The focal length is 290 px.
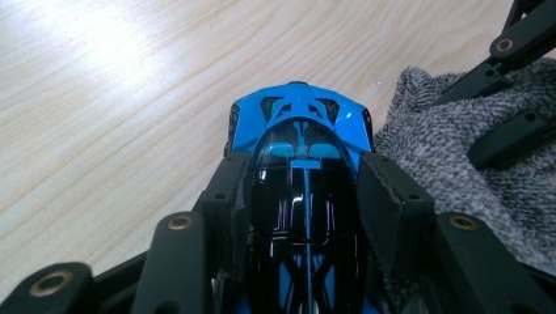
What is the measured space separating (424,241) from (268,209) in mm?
44

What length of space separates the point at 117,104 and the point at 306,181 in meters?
0.13

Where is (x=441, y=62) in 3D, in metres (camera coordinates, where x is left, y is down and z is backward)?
(-0.113, -0.067, -0.197)

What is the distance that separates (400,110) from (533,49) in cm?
5.6

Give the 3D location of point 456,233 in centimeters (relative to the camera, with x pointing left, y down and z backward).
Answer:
(-3.9, 1.7, -6.1)

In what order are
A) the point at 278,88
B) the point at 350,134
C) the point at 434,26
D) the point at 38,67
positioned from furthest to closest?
the point at 434,26
the point at 38,67
the point at 278,88
the point at 350,134

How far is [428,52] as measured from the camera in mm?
201

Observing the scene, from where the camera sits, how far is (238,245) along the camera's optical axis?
7.6 cm

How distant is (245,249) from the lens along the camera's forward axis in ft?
0.28

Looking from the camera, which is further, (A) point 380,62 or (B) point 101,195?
(A) point 380,62

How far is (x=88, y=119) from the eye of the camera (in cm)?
15.3

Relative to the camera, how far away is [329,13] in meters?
0.22

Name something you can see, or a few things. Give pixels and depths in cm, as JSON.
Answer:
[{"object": "blue toy car", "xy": [302, 131], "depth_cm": 11.5}]

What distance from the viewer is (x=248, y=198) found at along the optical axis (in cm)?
8.8

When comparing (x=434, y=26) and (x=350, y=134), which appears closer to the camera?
(x=350, y=134)

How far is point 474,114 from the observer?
0.11 m

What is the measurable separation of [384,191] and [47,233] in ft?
0.46

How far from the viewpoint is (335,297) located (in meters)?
0.08
